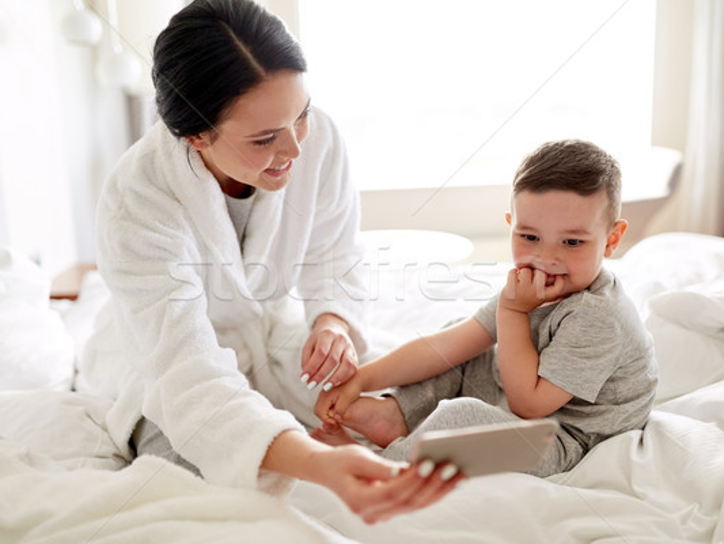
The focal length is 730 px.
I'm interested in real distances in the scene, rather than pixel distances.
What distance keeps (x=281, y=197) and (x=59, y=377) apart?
561 millimetres

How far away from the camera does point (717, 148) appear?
9.23 ft

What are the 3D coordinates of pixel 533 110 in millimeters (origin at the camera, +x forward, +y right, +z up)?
(3121, 727, 684)

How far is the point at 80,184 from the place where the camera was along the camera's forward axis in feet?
8.32

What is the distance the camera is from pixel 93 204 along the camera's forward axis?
262 centimetres

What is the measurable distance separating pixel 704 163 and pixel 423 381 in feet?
6.93

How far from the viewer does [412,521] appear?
88 centimetres

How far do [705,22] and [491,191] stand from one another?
3.26 feet

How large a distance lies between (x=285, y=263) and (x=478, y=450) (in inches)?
30.5

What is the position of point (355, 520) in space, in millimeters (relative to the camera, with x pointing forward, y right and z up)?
(905, -8, -306)

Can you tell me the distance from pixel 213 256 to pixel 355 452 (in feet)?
1.86

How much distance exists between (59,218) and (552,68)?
2.01m

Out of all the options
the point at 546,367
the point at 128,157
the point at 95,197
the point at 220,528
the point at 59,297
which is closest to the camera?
the point at 220,528

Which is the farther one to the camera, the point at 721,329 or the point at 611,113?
the point at 611,113

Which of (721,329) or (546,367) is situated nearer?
(546,367)

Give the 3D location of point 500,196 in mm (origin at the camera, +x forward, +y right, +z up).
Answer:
(2934, 553, 301)

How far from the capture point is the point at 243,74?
101 centimetres

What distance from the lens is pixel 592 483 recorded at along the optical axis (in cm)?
97

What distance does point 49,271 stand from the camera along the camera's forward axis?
7.48 ft

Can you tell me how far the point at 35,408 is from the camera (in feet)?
3.82

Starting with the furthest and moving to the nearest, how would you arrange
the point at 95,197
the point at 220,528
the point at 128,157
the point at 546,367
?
the point at 95,197, the point at 128,157, the point at 546,367, the point at 220,528

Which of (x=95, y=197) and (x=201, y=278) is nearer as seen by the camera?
(x=201, y=278)

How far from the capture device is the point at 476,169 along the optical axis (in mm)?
3147
